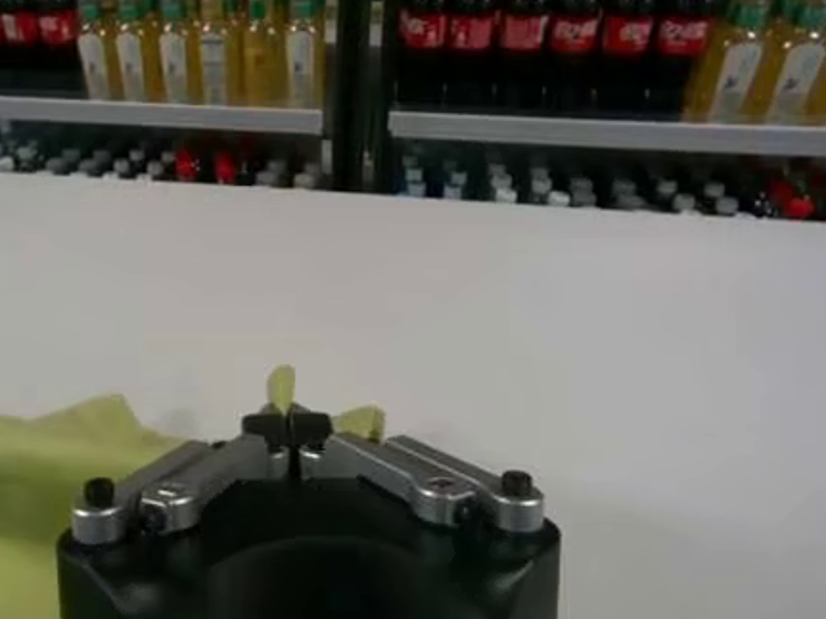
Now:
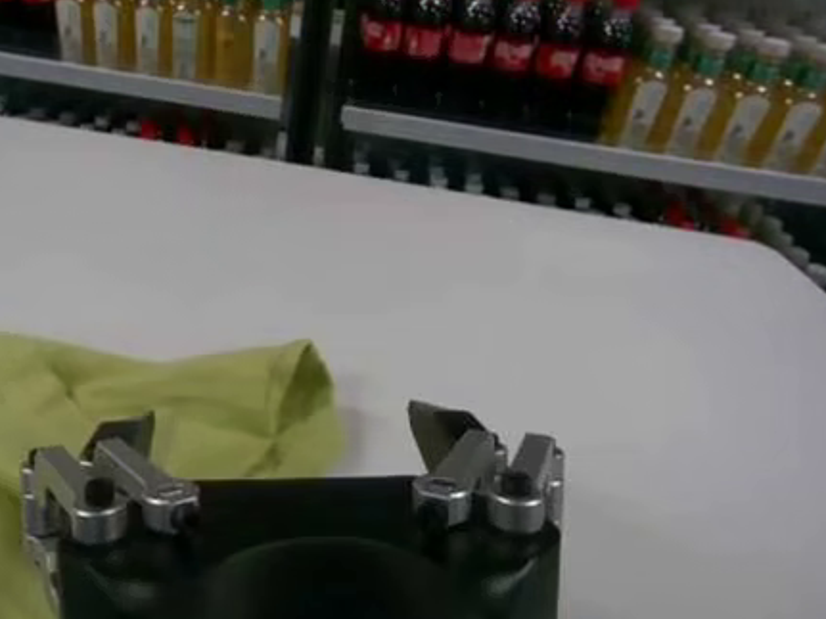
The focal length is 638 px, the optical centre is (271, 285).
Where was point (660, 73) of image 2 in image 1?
[752, 33]
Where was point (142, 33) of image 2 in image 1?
[169, 60]
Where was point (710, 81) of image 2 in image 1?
[815, 34]
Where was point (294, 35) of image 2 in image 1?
[329, 42]
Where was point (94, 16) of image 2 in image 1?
[118, 49]
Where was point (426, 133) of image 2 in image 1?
[484, 131]
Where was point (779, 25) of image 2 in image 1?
out of view
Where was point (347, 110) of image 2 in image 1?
[394, 115]
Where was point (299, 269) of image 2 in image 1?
[370, 328]
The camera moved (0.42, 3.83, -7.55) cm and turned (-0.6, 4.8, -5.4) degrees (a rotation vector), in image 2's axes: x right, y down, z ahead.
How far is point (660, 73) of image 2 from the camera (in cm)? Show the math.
In image 1: (752, 33)
Lens distortion: small
With the camera's turn undone = (752, 33) rotated by (0.6, -4.8, 5.4) degrees = (695, 82)
Parallax in x = 695 − 660 = 35 px
Pixels from centre = 695 − 271 = 424 px
Depth = (focal length × move right − pixels from centre × move ahead) ÷ parallax = (638 × 0.42 − 424 × (-7.55)) ÷ 35 = (267.96 − (-3201.2)) ÷ 35 = 3469.16 ÷ 35 = 99.1 cm
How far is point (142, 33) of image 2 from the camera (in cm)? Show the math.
In image 1: (169, 60)
Lens distortion: small
With the camera's turn undone = (169, 60) rotated by (0.6, -4.8, 5.4) degrees = (135, 38)
Parallax in x = 135 − 142 = -7 px, too small to triangulate
Depth by eye ≈ 110.3 cm
